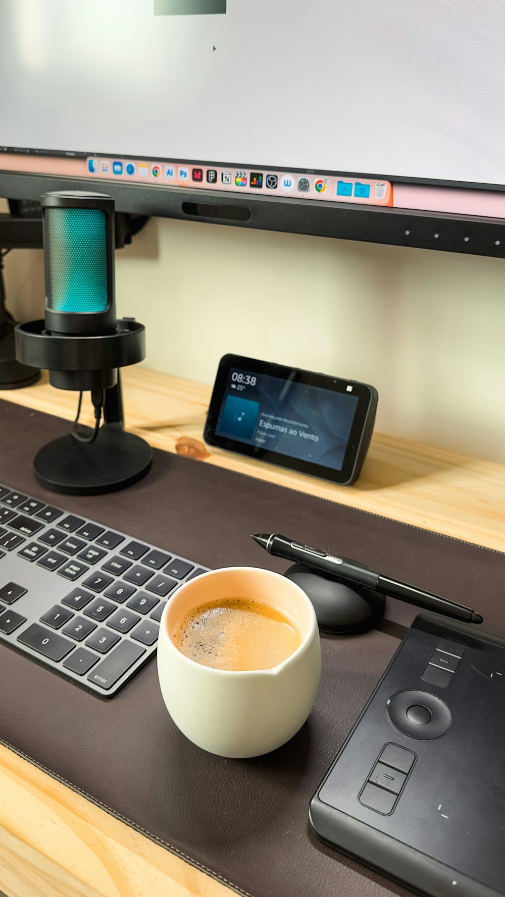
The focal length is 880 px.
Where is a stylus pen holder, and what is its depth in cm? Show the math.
Location: (339, 601)
Edges: (285, 572), (377, 622)
Size in pixels = sqrt((377 - 285)^2 + (622 - 572)^2) = 105 px
Actual size ≈ 6.3 cm
Distance = focal length * actual size / size in pixels = 880 * 6.3 / 105 = 52.8 cm
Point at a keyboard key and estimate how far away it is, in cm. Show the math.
Location: (115, 664)
Edges: (88, 680), (144, 648)
Size in pixels = sqrt((144 - 88)^2 + (680 - 648)^2) = 64 px
Actual size ≈ 3.6 cm
Distance = focal length * actual size / size in pixels = 880 * 3.6 / 64 = 49.5 cm
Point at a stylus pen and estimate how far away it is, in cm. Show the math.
Location: (362, 576)
Edges: (252, 537), (481, 621)
Size in pixels = sqrt((481 - 252)^2 + (621 - 537)^2) = 244 px
Actual size ≈ 14.4 cm
Distance = focal length * actual size / size in pixels = 880 * 14.4 / 244 = 51.9 cm
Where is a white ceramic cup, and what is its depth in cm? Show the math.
Location: (240, 692)
Edges: (235, 755), (247, 567)
Size in pixels = sqrt((247 - 235)^2 + (755 - 567)^2) = 188 px
Actual size ≈ 9.0 cm
Distance = focal length * actual size / size in pixels = 880 * 9.0 / 188 = 42.1 cm
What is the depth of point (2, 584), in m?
0.55
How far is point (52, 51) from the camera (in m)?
0.72
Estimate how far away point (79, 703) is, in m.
0.47
